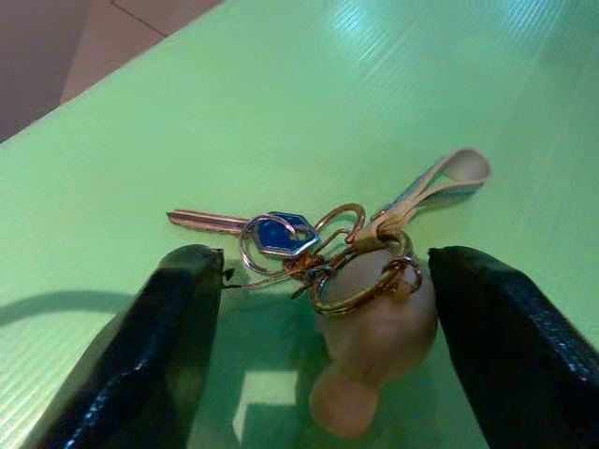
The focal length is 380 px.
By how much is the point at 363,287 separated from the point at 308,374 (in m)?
0.030

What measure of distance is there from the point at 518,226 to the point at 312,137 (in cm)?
8.1

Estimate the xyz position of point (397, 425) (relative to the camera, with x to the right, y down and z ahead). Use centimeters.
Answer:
(2.4, 5.1, 9.4)

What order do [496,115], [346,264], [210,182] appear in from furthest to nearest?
[496,115] > [210,182] > [346,264]

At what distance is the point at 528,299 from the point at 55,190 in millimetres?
132

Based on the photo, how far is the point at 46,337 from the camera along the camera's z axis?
99 mm

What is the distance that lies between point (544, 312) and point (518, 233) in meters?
0.078

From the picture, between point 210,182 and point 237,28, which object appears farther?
point 237,28

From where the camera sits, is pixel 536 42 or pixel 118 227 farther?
pixel 536 42

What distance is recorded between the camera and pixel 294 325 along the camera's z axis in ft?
0.353

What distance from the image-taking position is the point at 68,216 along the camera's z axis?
11.6 centimetres

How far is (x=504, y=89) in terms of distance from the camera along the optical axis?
17.3cm

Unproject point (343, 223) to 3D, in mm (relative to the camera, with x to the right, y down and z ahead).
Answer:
(15, 1, 126)

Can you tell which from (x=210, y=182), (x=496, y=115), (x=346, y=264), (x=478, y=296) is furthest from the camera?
(x=496, y=115)

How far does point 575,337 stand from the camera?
0.062 meters

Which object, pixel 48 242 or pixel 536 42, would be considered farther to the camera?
pixel 536 42

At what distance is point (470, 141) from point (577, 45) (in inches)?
4.15

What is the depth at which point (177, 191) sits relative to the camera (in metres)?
0.125

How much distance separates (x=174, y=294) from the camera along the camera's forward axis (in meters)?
0.070

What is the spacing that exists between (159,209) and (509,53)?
7.14 inches

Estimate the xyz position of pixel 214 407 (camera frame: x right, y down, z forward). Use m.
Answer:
(-0.022, 0.048, 0.097)

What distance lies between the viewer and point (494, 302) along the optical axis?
0.238 ft

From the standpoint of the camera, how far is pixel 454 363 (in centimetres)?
8.6
